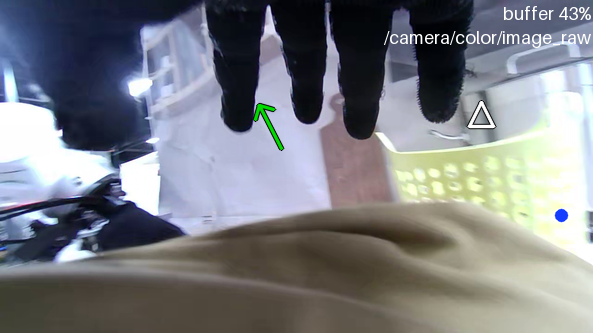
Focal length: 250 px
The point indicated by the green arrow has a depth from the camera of 0.794 meters.
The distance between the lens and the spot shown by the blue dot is 0.248 meters.
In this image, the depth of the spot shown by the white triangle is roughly 0.459 meters.
